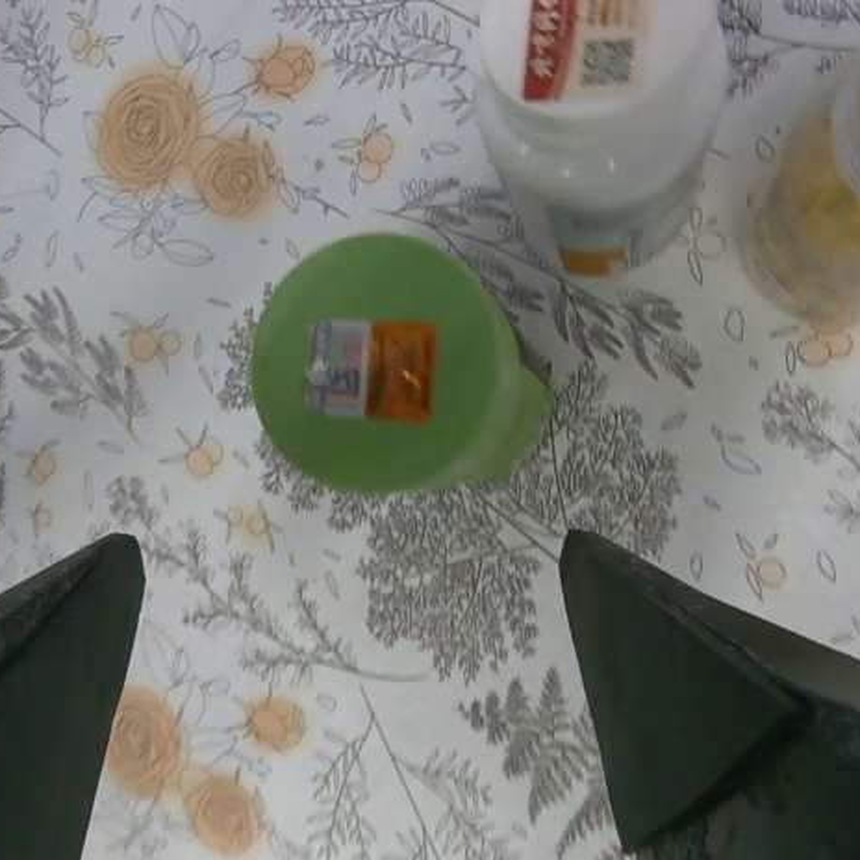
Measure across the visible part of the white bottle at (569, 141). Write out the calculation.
Real size ~ 4.4 cm
Endpoints: (484, 141), (708, 141)
Size in pixels = 708 - 484 = 224 px
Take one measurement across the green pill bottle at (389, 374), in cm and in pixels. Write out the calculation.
Real size ~ 4.9 cm
Endpoints: (275, 443), (498, 310)
Size in pixels = sqrt((498 - 275)**2 + (443 - 310)**2) = 260 px
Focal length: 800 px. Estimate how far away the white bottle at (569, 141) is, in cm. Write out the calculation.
Distance = focal length * real size / size in pixels = 800 * 4.4 / 224 = 15.7 cm
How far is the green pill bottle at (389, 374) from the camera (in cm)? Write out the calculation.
Distance = focal length * real size / size in pixels = 800 * 4.9 / 260 = 15.1 cm
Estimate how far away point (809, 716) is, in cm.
7.0
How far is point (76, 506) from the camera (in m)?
0.297
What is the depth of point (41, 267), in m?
0.302
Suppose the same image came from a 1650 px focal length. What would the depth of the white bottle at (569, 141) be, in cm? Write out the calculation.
Distance = focal length * real size / size in pixels = 1650 * 4.4 / 224 = 32.4 cm
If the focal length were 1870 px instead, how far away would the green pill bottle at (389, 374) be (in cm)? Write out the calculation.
Distance = focal length * real size / size in pixels = 1870 * 4.9 / 260 = 35.2 cm
